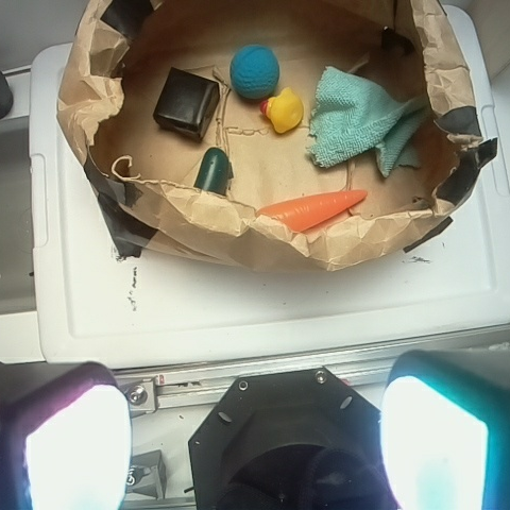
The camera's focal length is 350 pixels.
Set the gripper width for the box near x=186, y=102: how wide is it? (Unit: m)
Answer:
0.046 metres
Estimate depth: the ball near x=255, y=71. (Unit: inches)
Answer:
10.7 inches
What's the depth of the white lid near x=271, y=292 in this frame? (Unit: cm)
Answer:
29.5 centimetres
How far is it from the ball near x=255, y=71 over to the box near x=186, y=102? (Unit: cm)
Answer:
6.0 centimetres
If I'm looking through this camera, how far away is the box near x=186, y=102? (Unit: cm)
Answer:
28.1 centimetres
